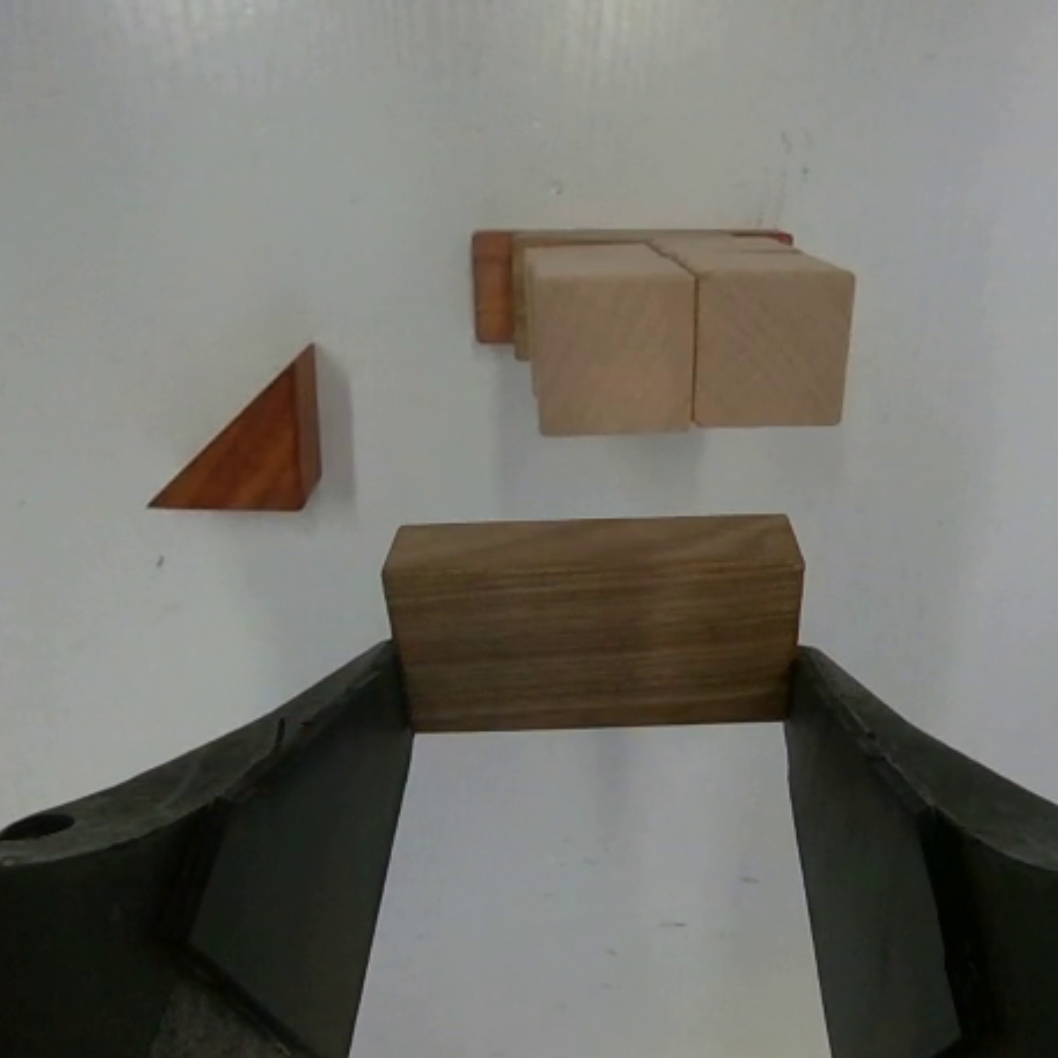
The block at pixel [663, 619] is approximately 3.2cm in width.
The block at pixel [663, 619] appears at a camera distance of 13.1cm.
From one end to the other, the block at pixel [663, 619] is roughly 5.8cm.
